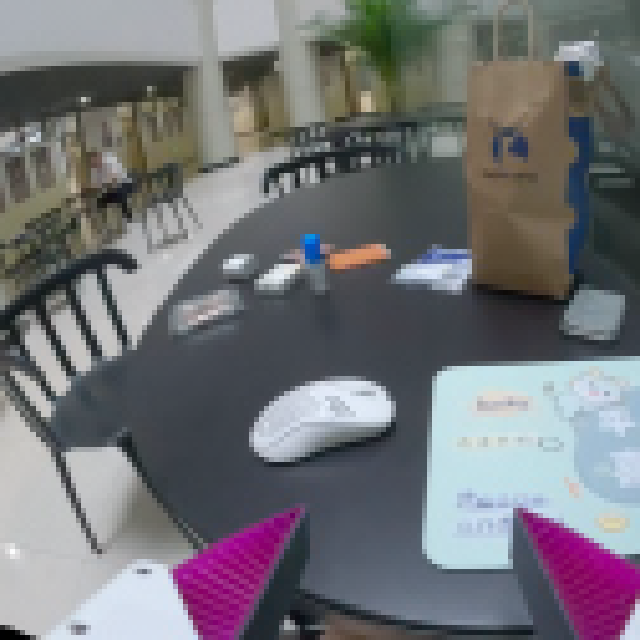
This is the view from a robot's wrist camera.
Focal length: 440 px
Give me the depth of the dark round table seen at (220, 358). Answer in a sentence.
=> The camera sees the dark round table seen at (220, 358) at a depth of 0.531 m.
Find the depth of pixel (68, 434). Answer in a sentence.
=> Seen from the camera, pixel (68, 434) lies at a depth of 0.991 m.
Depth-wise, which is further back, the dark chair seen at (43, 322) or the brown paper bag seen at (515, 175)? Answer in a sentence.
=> Between the brown paper bag seen at (515, 175) and the dark chair seen at (43, 322), the one that lies farther from the camera is the dark chair.
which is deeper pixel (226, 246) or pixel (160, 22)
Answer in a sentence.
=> Comparing pixel (160, 22) and pixel (226, 246), the more distant object is pixel (160, 22).
